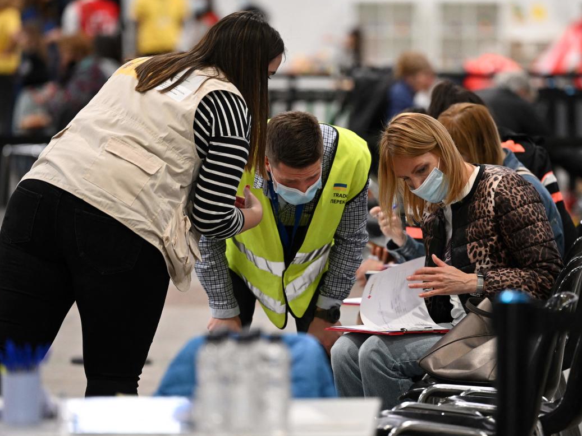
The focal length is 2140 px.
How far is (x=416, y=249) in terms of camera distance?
7.37 m

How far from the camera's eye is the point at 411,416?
5136 mm

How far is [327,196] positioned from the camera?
22.0 feet

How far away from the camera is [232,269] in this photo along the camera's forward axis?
733cm

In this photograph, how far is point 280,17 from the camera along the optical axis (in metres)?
37.6

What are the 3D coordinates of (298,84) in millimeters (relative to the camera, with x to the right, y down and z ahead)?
(117, -1997, 31875)

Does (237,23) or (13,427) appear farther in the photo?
(237,23)

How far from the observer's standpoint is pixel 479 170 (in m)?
6.30

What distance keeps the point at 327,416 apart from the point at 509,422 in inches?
25.6

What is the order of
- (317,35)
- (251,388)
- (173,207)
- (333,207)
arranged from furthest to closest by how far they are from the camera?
(317,35), (333,207), (173,207), (251,388)

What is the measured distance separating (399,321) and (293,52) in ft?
102

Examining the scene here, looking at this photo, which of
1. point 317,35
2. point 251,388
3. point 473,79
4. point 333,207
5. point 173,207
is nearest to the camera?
point 251,388

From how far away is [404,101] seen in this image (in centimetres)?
1751

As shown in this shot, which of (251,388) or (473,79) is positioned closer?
(251,388)

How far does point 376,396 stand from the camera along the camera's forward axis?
6109 millimetres

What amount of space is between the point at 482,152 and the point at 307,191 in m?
0.89

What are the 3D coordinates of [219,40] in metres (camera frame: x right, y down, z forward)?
(-0.19, -0.47, 5.60)

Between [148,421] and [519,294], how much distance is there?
984mm

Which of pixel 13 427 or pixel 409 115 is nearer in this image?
pixel 13 427

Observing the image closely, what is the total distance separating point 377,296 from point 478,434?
5.52 ft

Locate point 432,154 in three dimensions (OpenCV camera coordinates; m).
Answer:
(0.41, -0.19, 6.23)

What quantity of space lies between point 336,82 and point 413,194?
54.8 ft

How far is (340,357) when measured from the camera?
641cm
